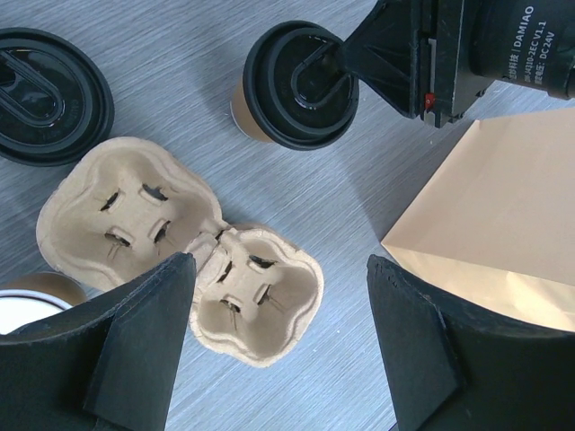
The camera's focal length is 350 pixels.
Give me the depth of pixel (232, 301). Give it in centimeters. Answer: 31.5 centimeters from the camera.
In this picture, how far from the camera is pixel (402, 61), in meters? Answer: 0.191 meters.
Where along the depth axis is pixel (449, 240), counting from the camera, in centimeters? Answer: 34.3 centimeters.
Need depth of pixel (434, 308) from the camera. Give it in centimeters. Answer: Somewhere near 8.7 centimeters.
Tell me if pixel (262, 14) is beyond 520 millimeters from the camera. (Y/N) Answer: N
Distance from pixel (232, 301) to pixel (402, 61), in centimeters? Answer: 23.1 centimeters or so.
